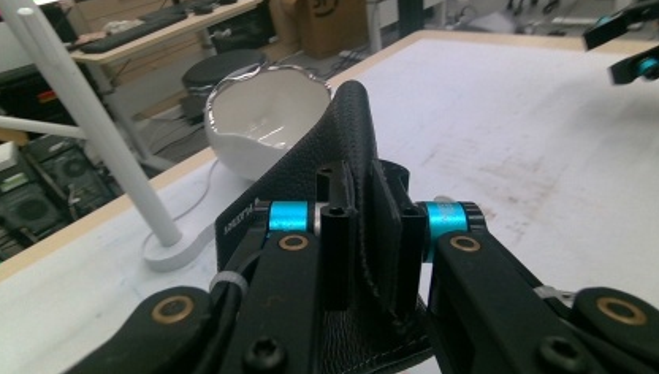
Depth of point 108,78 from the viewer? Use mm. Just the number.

1517

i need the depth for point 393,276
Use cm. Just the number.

8.6

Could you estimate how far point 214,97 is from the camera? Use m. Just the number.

0.343

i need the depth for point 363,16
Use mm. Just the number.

2593

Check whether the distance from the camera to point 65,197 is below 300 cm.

yes

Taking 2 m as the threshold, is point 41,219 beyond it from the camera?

no

